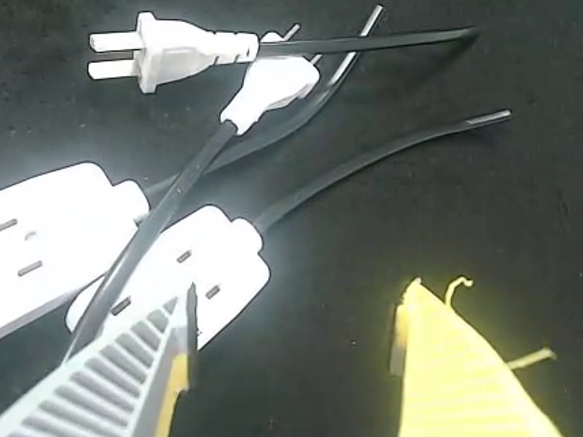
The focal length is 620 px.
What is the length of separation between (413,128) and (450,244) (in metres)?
0.047

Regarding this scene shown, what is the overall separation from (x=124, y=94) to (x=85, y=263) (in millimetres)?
63

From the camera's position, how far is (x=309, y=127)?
0.727ft

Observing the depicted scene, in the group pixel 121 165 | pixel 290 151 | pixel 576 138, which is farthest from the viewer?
pixel 576 138

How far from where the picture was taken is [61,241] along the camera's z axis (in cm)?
15.7

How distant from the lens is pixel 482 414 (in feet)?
0.294

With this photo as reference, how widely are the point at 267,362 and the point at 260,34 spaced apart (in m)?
0.117

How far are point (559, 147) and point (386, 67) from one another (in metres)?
0.089

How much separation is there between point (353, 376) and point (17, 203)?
114mm

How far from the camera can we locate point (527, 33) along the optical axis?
29.3 centimetres

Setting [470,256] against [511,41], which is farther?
[511,41]

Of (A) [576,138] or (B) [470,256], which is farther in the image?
(A) [576,138]

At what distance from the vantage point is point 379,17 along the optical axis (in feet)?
0.833

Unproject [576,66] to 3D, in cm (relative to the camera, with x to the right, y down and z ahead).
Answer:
(13.5, -7.3, 30.1)

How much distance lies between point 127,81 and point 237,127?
1.55 inches

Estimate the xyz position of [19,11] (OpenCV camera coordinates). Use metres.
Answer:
(-0.085, -0.065, 0.188)

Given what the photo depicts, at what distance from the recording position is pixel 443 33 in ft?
0.862

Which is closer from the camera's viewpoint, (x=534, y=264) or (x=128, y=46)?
(x=128, y=46)

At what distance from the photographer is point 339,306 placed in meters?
0.205

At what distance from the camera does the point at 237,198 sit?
0.658ft

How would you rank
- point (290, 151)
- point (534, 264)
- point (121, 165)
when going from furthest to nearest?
1. point (534, 264)
2. point (290, 151)
3. point (121, 165)

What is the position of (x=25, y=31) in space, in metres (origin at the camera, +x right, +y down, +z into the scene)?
(-0.083, -0.058, 0.187)

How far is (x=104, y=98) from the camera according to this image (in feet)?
0.628
